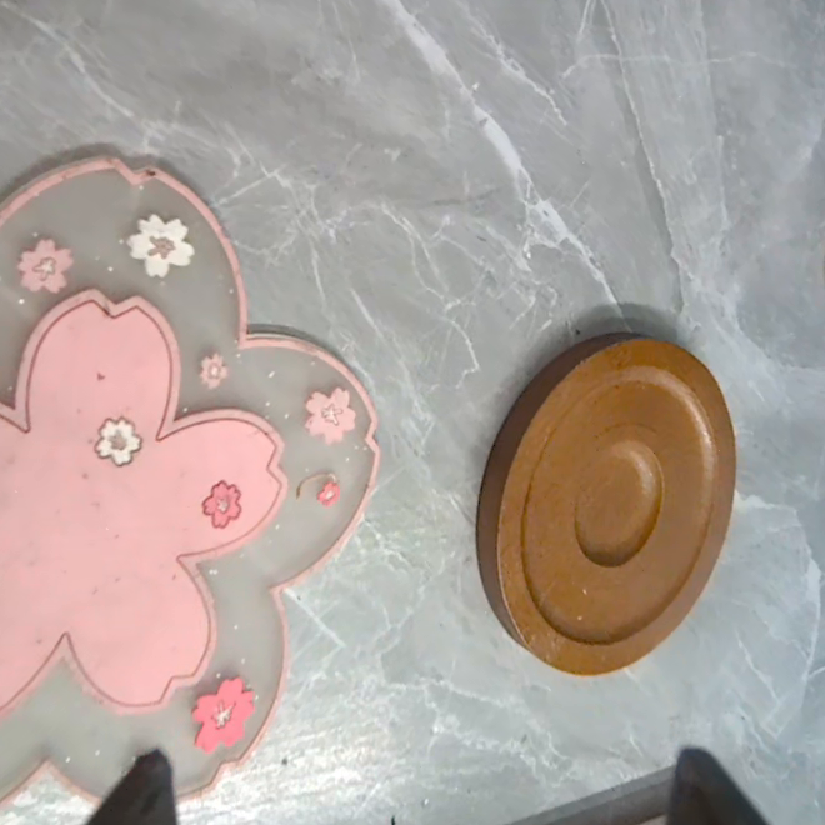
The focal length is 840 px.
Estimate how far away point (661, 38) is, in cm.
28.2
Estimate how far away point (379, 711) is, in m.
0.256
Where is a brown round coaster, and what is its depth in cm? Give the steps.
Position in the image: (609, 479)
Endpoints: (571, 671), (638, 339)
Size in pixels = √((638 - 571)² + (671 - 339)²) = 339 px
Actual size ≈ 10.6 cm
Depth = focal length × actual size / size in pixels = 840 × 10.6 / 339 = 26.3 cm
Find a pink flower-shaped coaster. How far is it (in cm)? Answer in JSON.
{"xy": [25, 479], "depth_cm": 19.5}
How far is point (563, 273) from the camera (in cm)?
27.3
